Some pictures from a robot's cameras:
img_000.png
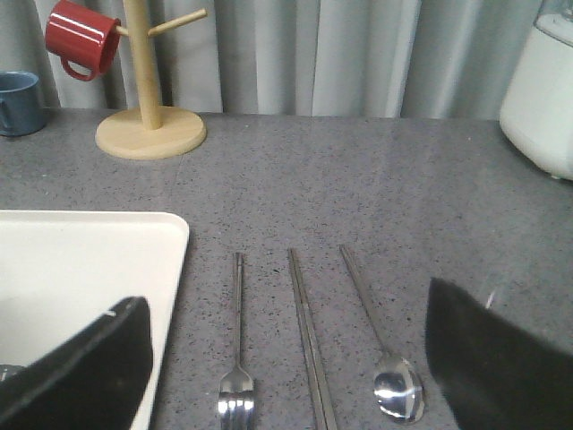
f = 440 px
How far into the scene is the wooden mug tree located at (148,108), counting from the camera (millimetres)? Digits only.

601

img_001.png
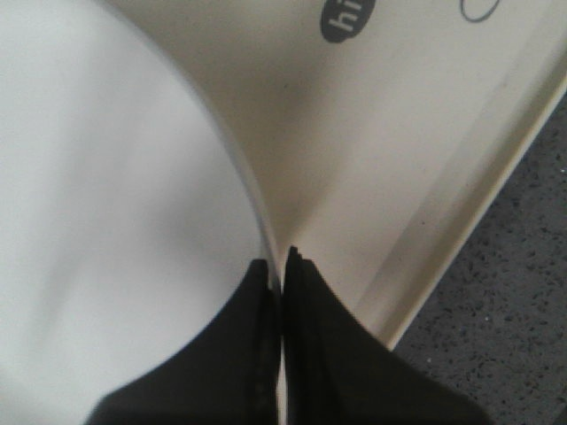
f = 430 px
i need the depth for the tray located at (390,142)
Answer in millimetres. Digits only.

176

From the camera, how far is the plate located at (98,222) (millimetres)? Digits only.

192

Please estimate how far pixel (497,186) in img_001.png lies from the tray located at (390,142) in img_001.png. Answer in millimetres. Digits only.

44

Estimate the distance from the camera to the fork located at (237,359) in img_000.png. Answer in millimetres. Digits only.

336

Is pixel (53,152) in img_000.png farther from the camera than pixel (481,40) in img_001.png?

Yes.

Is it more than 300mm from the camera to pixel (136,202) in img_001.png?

No.

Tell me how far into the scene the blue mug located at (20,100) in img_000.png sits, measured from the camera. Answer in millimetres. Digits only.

585

